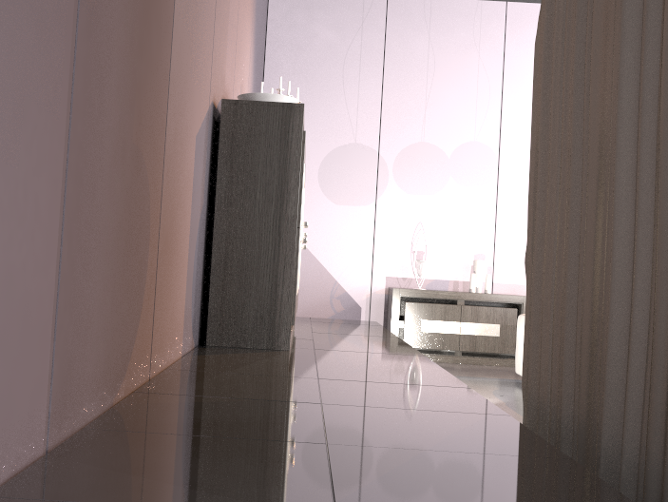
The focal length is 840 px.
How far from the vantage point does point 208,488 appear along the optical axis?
1.31m

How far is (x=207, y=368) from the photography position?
282 centimetres

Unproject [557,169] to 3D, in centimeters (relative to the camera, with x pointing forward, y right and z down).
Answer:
(249, 65, -24)

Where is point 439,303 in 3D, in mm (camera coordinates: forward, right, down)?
(6640, 822, 411)

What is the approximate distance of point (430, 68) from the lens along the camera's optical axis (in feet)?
23.2

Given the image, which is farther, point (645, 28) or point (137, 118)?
point (137, 118)

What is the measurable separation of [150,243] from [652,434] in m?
1.38

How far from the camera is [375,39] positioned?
7053mm

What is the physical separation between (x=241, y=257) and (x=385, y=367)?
83 centimetres

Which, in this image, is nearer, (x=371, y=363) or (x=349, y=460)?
(x=349, y=460)

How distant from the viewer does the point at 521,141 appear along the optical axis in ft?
23.2

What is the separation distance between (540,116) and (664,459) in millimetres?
1259

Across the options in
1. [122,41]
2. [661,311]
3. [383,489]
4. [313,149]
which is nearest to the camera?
[383,489]

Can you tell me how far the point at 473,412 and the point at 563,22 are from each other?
1173 millimetres

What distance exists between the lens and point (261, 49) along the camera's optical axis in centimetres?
665

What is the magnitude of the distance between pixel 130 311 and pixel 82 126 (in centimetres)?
69

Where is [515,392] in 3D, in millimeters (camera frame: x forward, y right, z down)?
(5108, 1082, 843)

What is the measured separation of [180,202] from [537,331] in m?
1.25

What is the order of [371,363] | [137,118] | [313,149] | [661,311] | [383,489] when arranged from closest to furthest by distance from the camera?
1. [383,489]
2. [661,311]
3. [137,118]
4. [371,363]
5. [313,149]

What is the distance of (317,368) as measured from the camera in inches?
120

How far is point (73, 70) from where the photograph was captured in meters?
1.51

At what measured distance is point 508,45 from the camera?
279 inches

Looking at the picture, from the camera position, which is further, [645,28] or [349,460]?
[645,28]
